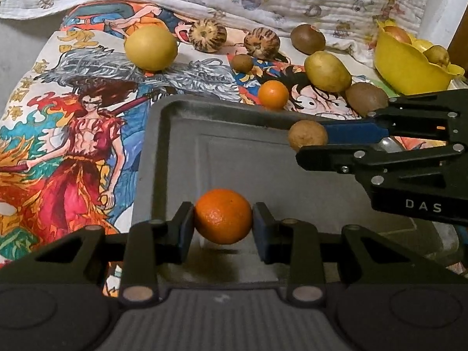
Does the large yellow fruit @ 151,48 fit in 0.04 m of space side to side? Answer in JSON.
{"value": false}
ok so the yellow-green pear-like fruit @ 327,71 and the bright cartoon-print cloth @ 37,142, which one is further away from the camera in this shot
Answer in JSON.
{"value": "yellow-green pear-like fruit"}
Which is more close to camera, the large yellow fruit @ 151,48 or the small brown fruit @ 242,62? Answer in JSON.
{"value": "large yellow fruit"}
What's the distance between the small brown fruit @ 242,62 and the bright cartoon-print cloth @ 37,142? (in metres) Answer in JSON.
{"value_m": 0.266}
